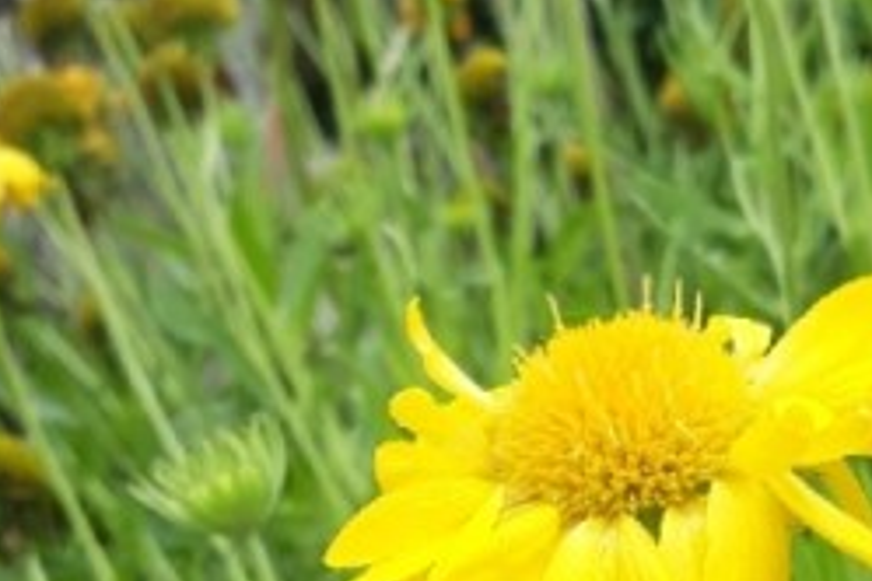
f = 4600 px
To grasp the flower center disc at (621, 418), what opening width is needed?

3 cm

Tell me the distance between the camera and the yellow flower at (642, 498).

50 cm

